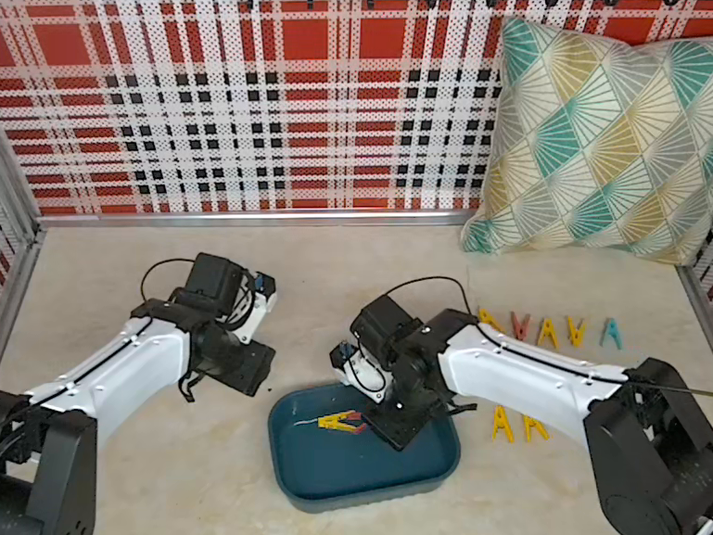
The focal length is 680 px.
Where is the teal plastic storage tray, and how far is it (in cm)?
(320, 461), 94.7 cm
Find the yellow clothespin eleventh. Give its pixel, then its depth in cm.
(502, 426), 96.7 cm
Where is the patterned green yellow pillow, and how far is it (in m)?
(595, 143), 0.957 m
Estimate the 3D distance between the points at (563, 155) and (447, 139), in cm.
24.7
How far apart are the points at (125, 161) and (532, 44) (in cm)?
70.9
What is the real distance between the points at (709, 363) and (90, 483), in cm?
94.4
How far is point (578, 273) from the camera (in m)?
1.15
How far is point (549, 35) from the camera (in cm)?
92.2
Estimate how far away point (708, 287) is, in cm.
118.2
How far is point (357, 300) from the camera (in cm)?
113.6
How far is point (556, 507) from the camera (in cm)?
90.1
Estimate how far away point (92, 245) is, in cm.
123.4
